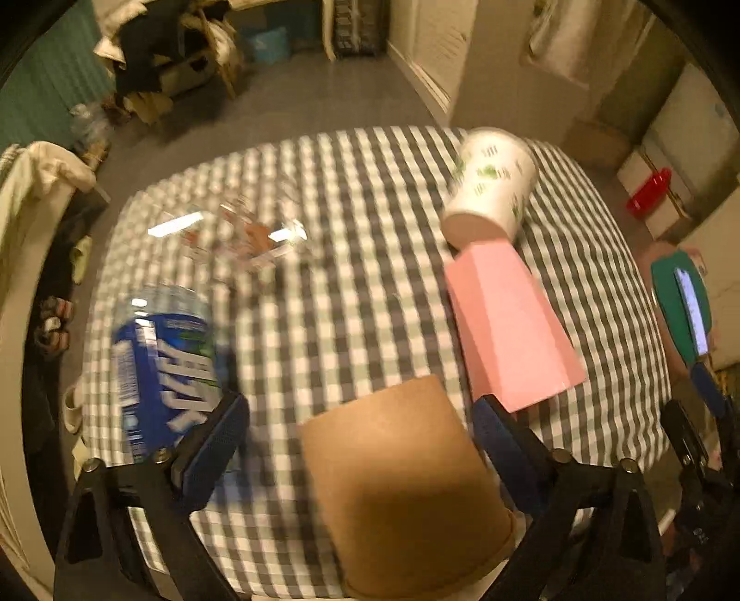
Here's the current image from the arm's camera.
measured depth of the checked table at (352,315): 19 cm
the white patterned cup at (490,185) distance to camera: 16 cm
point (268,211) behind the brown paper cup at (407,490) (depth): 12 cm
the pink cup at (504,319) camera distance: 13 cm
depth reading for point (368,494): 9 cm
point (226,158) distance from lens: 25 cm
